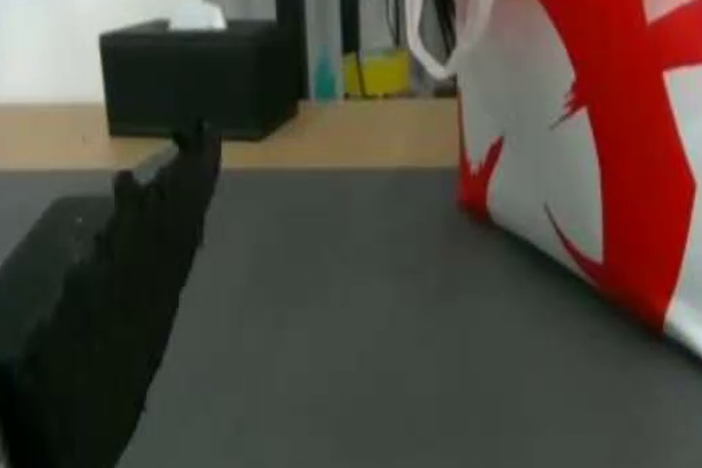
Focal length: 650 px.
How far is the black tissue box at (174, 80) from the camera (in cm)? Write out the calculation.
Actual span ≈ 22.6 cm
Endpoints: (104, 80), (297, 80)
Span in pixels = 297 - 104 = 193 px
Depth = focal length × actual span / span in pixels = 650 × 22.6 / 193 = 76.1 cm
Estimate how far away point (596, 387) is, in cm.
36.6
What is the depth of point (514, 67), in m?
0.42
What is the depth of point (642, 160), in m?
0.36
